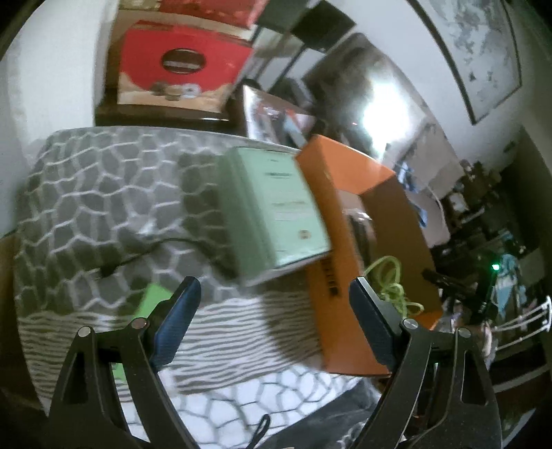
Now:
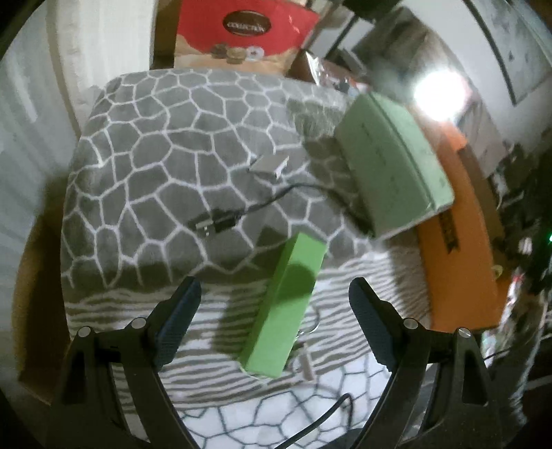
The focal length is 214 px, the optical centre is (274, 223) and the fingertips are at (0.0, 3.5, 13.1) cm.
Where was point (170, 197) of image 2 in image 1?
[76, 249]
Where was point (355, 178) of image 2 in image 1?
[227, 230]
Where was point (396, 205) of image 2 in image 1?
[251, 256]
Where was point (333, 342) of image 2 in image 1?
[194, 370]
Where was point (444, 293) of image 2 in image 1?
[331, 336]
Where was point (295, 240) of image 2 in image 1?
[149, 288]
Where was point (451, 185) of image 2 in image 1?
[327, 235]
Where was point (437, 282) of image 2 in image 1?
[325, 324]
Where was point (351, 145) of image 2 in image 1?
[224, 198]
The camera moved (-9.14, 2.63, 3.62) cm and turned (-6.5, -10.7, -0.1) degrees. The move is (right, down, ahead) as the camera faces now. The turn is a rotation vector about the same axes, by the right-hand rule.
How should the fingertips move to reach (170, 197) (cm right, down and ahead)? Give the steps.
Match in image 1: (76, 249)
Lens distortion: too large to triangulate
Depth ~ 14.2 cm
Right of the camera ~ -7.5 cm
Down from the camera ~ -1.8 cm
Offset = (right, down, depth) - fingertips = (-7.5, -1.8, 14.2) - (0.0, 3.5, 13.1) = (-7.5, -5.3, 1.1) cm
Would closing now pinch that exact spot? no
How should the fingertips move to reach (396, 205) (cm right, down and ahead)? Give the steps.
Match in image 1: (251, 256)
Lens distortion: too large to triangulate
Depth ~ 16.0 cm
Right of the camera ~ 10.4 cm
Down from the camera ~ -1.5 cm
Offset = (right, down, depth) - fingertips = (10.4, -1.5, 16.0) - (0.0, 3.5, 13.1) = (10.4, -5.0, 2.9) cm
Would closing now pinch that exact spot? no
